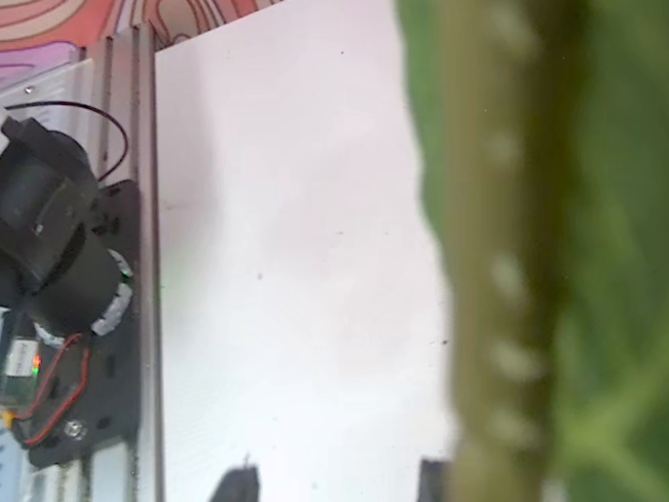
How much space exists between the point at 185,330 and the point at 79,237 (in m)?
0.090

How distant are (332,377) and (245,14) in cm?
42.1

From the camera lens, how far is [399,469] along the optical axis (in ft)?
1.293

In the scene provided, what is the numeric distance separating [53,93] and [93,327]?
29.1cm

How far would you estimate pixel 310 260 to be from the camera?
1.574 feet

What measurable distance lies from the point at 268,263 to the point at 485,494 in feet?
1.390

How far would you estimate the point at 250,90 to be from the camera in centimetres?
58.9

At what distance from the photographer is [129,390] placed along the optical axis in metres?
0.458

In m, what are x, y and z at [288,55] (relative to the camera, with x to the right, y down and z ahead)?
(-0.042, -0.165, 0.600)

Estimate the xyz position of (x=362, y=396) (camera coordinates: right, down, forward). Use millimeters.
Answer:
(16, 74, 421)

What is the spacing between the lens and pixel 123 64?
26.02 inches

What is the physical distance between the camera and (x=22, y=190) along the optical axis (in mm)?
401

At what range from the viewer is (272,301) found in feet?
1.547

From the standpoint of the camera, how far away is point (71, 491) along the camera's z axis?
1.454ft
